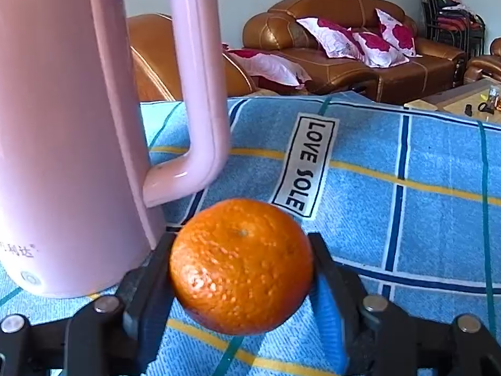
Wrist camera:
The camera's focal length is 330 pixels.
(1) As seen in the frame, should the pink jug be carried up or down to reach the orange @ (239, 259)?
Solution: down
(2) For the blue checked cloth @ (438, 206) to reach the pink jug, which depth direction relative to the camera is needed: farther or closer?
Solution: closer
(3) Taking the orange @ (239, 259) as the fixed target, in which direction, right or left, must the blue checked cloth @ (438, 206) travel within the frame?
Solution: left
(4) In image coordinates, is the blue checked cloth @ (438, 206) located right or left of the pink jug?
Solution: right
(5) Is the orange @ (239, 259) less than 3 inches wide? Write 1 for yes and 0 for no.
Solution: 1
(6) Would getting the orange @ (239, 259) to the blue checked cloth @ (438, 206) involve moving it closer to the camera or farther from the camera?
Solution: farther
